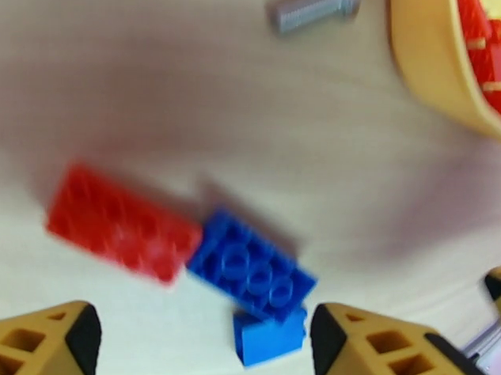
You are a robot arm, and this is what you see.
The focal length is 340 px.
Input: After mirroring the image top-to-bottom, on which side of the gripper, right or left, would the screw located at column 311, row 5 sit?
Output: right
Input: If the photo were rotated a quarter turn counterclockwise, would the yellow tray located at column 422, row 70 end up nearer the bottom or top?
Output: top
